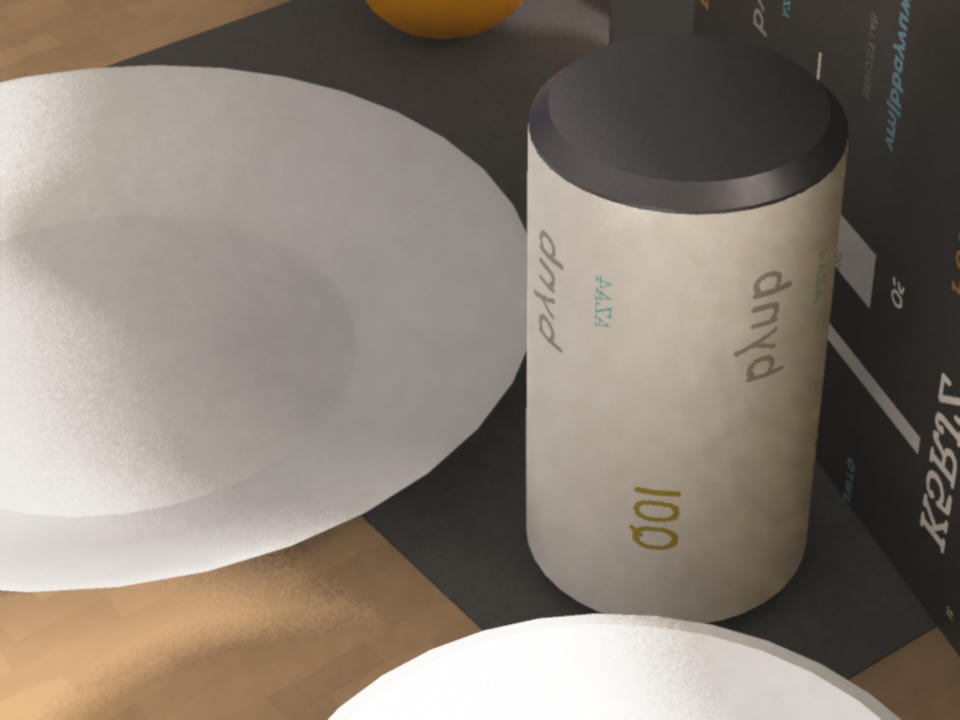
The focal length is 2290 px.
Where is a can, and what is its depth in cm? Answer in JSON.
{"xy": [678, 322], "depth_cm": 46.5}
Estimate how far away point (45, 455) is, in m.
0.568
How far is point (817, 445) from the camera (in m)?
0.566
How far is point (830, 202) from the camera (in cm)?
46.6
